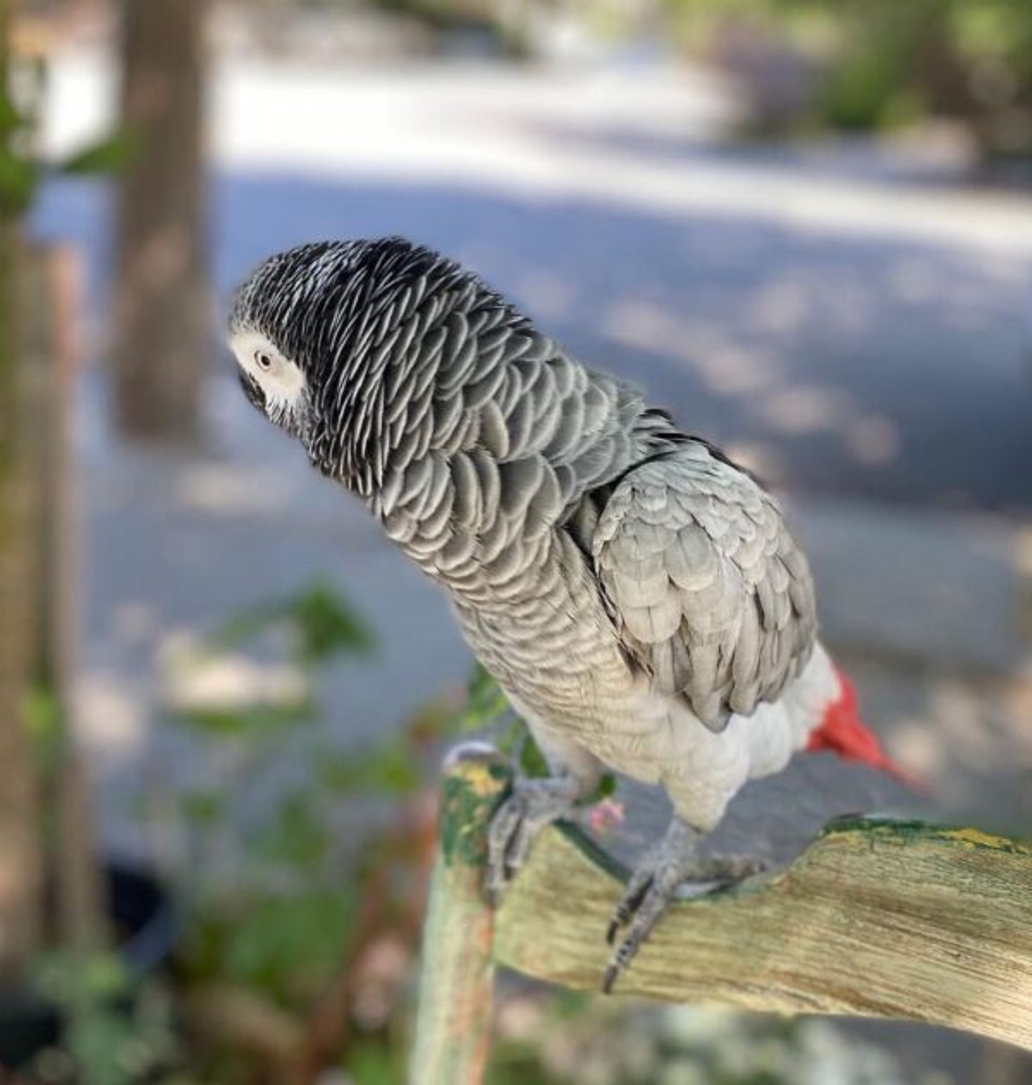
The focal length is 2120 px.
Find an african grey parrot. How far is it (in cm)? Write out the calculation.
Pixel: (556, 542)
Opposite edges: (298, 248), (752, 867)
Size in the image = sqrt((752 - 298)^2 + (867 - 248)^2) = 768 px
True size ≈ 26.0 cm
Distance from the camera = focal length * true size / size in the image = 2120 * 26.0 / 768 = 71.8 cm
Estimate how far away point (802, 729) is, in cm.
82.1
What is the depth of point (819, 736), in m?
0.827
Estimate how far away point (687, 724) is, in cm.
76.1
